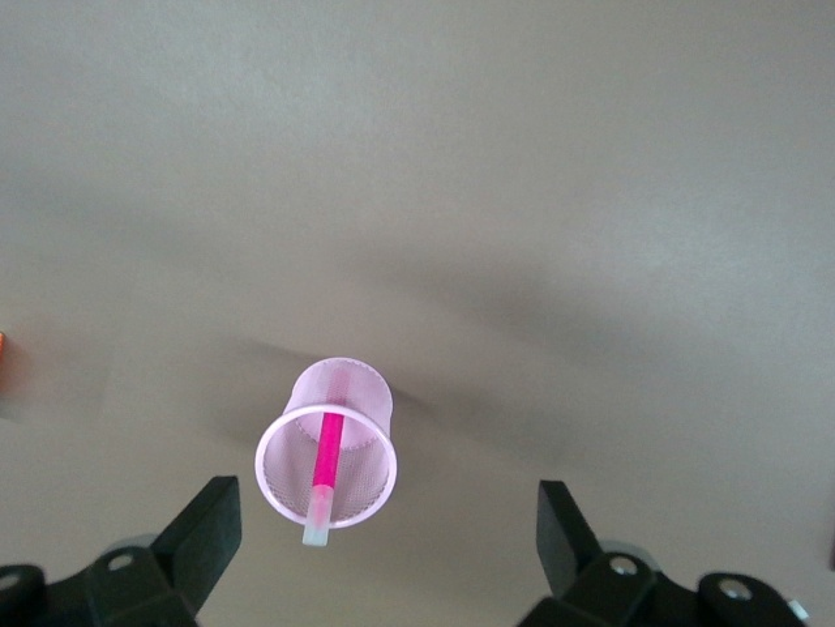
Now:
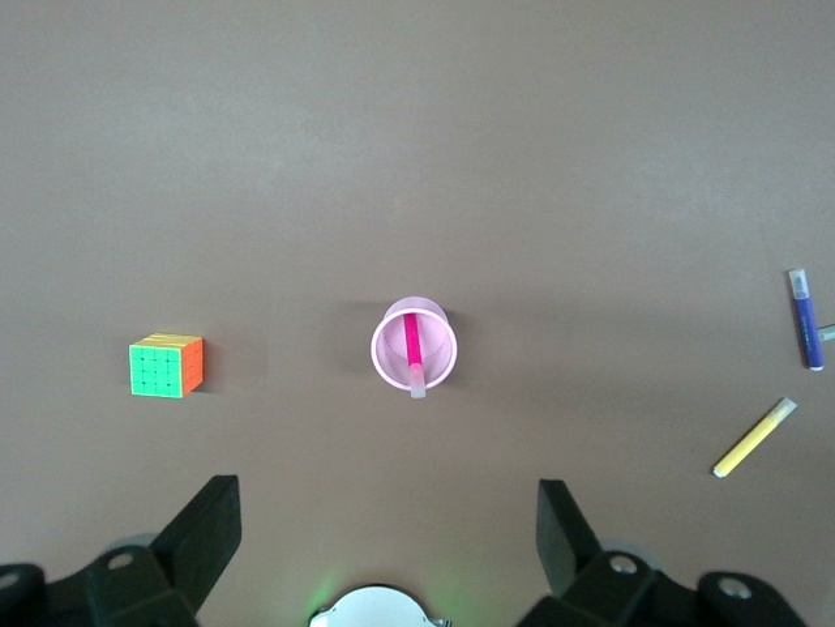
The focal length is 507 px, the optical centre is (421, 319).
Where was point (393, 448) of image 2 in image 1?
[267, 550]
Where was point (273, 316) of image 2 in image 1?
[126, 330]
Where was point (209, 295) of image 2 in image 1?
[26, 272]
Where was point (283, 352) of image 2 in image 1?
[132, 385]
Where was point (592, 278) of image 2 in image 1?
[607, 397]
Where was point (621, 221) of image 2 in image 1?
[671, 331]
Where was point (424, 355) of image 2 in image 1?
[343, 447]
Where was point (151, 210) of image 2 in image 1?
out of view
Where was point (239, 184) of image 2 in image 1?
[111, 111]
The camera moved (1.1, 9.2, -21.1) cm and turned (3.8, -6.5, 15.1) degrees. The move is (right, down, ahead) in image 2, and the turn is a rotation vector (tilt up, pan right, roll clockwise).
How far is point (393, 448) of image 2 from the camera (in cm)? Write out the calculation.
In image 1: (267, 550)
Lens distortion: small
Corrected for the turn = (267, 550) rotated by (-3.8, 6.5, -15.1) degrees = (393, 612)
Shift in y = 612 - 448 = 164 px
Pixels from centre = 612 - 319 = 293 px
Depth = (focal length × move down - pixels from centre × move ahead) / shift = (507 × 9.2 - 293 × (-21.1)) / 164 = (4664.4 - (-6182.3)) / 164 = 10846.7 / 164 = 66.1 cm
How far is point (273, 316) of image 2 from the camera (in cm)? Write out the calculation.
In image 1: (126, 330)
Lens distortion: small
Corrected for the turn = (126, 330) rotated by (-3.8, 6.5, -15.1) degrees = (212, 428)
Shift in y = 428 - 316 = 112 px
Pixels from centre = 428 - 319 = 109 px
Depth = (focal length × move down - pixels from centre × move ahead) / shift = (507 × 9.2 - 109 × (-21.1)) / 112 = (4664.4 - (-2299.9)) / 112 = 6964.3 / 112 = 62.2 cm
